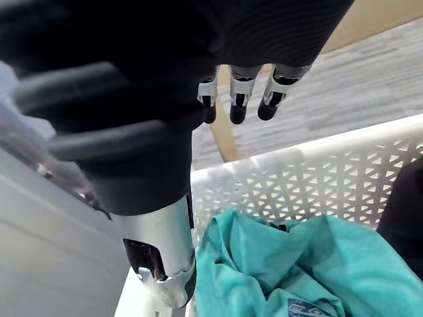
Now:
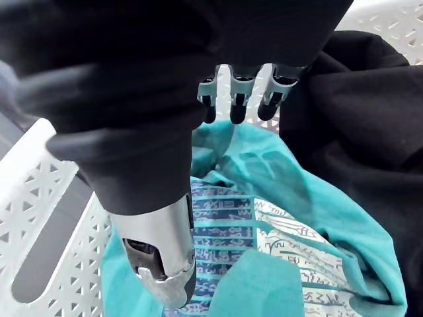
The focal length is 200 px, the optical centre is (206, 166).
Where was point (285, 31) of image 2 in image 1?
on the gripper
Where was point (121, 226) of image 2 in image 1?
on the gripper
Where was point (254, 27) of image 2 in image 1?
on the gripper
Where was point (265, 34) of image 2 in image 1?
on the gripper
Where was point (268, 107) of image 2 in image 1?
on the gripper
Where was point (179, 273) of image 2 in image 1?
on the gripper
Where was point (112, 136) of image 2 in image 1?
on the gripper
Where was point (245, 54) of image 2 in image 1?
on the gripper
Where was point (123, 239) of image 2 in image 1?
on the gripper
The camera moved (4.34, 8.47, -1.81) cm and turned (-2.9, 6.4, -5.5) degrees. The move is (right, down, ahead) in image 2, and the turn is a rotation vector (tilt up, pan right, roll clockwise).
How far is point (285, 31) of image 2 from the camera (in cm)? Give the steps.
In image 1: it moves with the camera, so can't triangulate
Estimated depth: about 6.1 cm
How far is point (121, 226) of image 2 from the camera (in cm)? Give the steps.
In image 1: it moves with the camera, so can't triangulate
Estimated depth: about 6.3 cm
